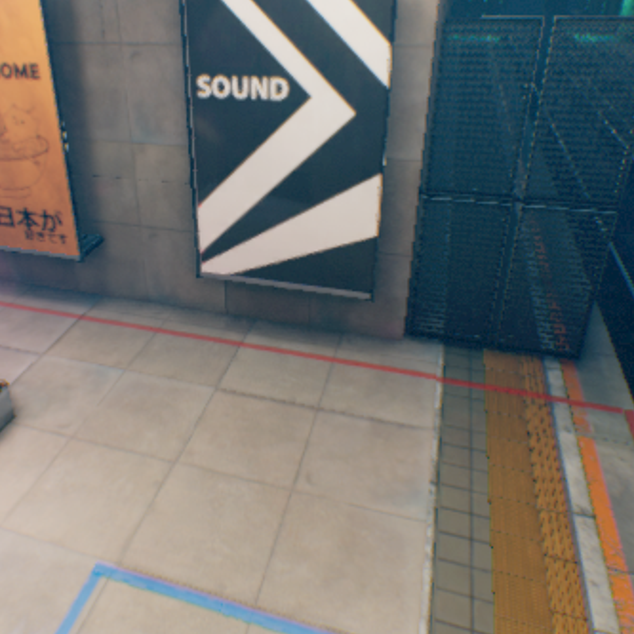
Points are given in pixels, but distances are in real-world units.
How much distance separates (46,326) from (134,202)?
8.67 feet

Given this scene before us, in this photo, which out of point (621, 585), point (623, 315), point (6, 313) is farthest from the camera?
point (623, 315)

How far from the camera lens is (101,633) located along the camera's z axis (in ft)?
19.2

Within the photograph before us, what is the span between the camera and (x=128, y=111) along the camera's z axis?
9.02m

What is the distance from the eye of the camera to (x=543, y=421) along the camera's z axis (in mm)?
8801

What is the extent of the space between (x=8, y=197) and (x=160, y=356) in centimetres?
368

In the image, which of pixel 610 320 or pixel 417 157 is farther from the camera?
pixel 610 320

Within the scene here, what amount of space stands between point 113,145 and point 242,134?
2740 millimetres

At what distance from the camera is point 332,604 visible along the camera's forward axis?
632 centimetres

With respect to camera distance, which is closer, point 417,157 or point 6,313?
point 417,157

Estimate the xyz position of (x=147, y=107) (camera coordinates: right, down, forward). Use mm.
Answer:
(-2670, -3297, 8932)

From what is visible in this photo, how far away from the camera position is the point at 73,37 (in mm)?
8549

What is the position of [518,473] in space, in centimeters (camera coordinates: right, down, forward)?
(231, 179, 799)

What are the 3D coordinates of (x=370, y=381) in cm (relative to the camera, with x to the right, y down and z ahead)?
(69, 88, 928)

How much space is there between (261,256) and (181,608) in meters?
4.68

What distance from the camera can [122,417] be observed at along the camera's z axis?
8283 mm

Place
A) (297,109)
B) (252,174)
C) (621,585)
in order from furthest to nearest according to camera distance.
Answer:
1. (252,174)
2. (297,109)
3. (621,585)

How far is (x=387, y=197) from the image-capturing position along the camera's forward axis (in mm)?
8990

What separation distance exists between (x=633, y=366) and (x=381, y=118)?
7.27 m

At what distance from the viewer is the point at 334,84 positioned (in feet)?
24.4

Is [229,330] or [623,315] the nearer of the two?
[229,330]

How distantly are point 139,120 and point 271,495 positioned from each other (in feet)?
19.3

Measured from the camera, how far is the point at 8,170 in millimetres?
9024
